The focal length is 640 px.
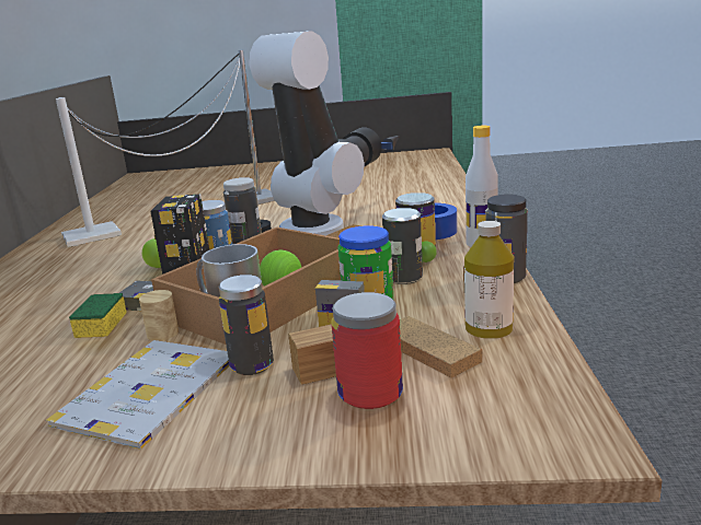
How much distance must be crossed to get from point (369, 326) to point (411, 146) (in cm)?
153.8

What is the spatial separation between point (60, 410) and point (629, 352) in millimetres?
2105

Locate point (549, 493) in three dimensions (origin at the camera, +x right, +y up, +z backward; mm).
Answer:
(197, -230, -650)

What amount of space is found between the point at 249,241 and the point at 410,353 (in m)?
0.437

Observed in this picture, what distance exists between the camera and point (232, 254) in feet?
3.418

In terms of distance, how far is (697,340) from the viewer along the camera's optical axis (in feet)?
7.983

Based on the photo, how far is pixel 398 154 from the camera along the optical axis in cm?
215.3

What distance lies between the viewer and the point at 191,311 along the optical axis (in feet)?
3.245

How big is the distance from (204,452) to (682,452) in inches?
63.65

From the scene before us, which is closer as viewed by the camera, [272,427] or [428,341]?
[272,427]

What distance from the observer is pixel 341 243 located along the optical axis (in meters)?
0.976

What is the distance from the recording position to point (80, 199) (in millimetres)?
1499

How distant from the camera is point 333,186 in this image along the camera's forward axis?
4.275 feet

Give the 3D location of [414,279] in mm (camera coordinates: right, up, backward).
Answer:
(111, -30, -1124)

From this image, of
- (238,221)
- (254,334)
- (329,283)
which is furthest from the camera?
(238,221)

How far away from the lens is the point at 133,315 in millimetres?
1084

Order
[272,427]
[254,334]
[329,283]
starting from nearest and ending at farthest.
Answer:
[272,427] < [254,334] < [329,283]

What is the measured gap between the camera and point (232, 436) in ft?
2.433

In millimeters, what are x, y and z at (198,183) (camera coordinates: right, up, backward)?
(-482, 252, -2000)

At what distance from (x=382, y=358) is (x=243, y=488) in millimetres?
214

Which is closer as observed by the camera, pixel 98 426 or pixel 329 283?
pixel 98 426

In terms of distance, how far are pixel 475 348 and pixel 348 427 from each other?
216mm
